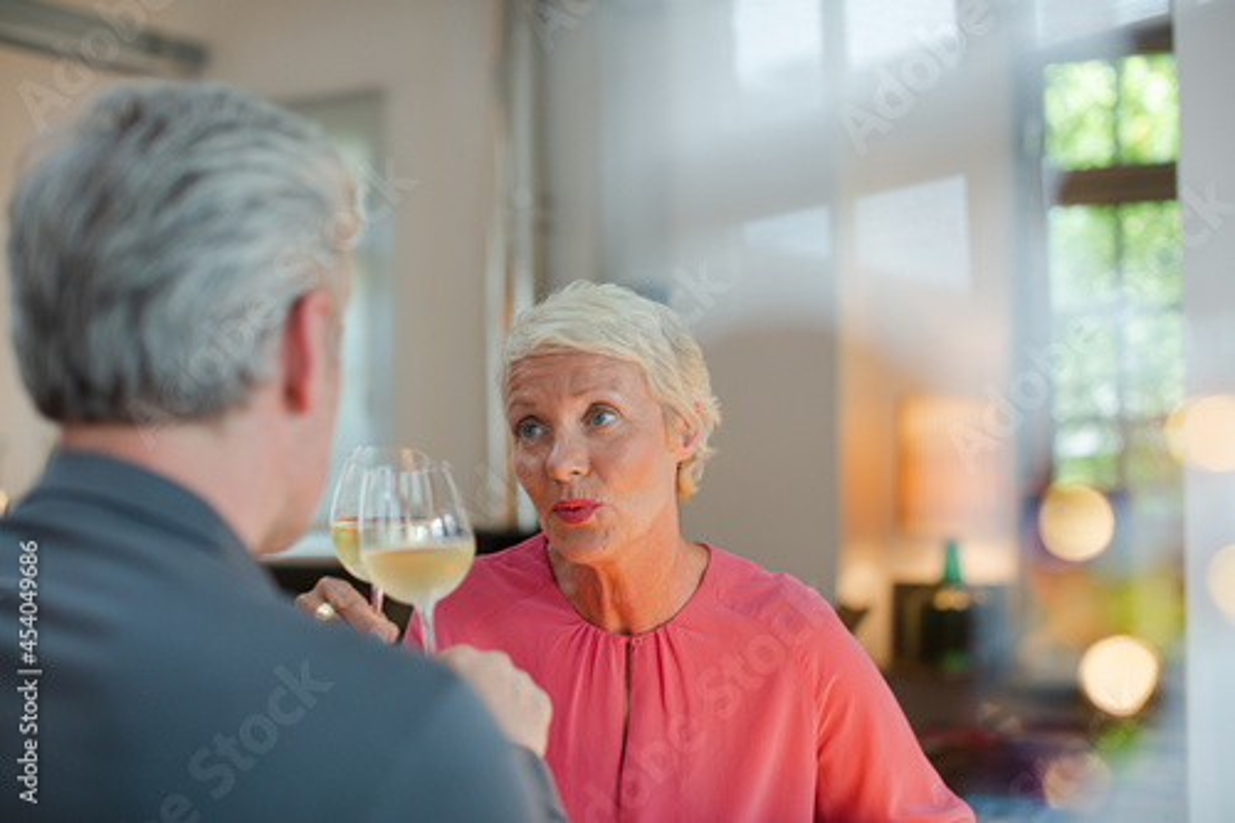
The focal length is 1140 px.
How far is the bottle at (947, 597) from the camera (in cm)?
314.6
